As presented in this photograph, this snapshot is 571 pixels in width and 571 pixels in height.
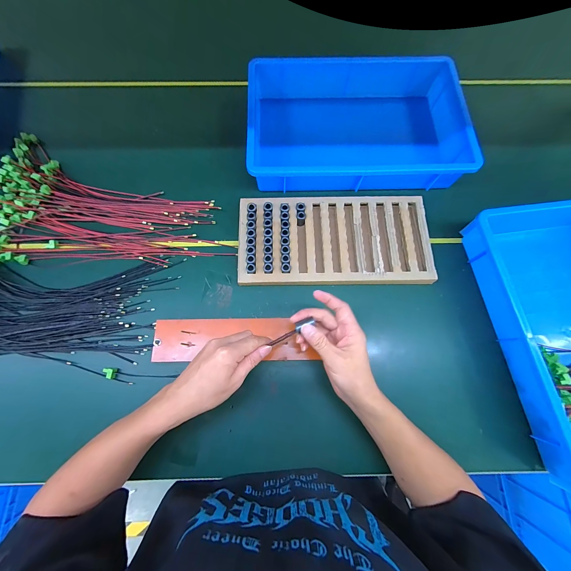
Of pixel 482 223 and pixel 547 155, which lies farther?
pixel 547 155

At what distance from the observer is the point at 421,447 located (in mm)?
333

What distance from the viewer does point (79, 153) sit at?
57.1 cm

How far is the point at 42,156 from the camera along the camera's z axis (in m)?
0.536

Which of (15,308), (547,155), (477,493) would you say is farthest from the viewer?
(547,155)

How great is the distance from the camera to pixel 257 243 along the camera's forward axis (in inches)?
18.57

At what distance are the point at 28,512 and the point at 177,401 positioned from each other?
19.8 cm

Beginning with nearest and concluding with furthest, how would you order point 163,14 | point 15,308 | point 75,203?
point 15,308, point 75,203, point 163,14

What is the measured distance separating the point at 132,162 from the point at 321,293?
562 mm

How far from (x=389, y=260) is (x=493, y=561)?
388 millimetres

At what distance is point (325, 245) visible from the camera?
46.9cm

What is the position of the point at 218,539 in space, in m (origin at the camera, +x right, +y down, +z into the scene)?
(-0.062, 0.237, 0.234)

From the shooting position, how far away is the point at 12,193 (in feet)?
1.617

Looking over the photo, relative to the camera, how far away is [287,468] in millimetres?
392

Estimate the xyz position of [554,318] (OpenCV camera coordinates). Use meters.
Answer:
(0.467, 0.058, 0.436)

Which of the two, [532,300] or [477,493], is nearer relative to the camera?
[477,493]

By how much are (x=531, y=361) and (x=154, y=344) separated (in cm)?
58.3

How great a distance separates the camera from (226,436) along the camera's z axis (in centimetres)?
39.8

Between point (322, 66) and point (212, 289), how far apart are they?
525mm

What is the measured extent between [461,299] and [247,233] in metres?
0.413

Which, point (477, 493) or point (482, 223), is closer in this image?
point (477, 493)

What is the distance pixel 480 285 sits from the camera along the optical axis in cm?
45.1

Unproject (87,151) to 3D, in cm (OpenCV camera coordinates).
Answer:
(-45.5, -30.8, 57.8)
